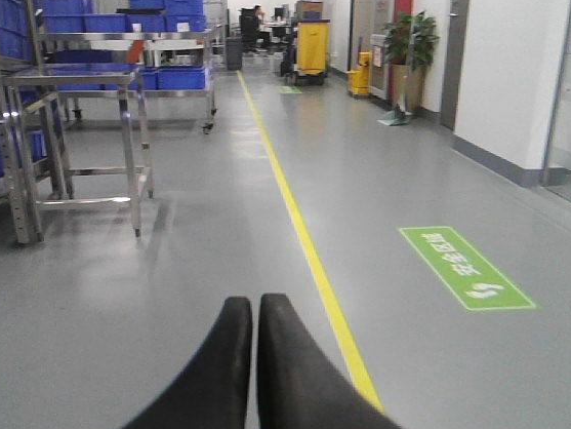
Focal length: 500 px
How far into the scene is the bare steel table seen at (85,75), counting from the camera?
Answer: 2.21 metres
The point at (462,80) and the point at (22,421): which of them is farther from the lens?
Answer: The point at (462,80)
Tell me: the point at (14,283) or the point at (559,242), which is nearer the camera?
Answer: The point at (14,283)
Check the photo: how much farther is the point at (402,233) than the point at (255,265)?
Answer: 0.35 metres
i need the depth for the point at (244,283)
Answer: 2.05 metres
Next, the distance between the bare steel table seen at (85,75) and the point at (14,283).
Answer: 0.94 metres
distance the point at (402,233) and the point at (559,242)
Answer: 0.71 metres
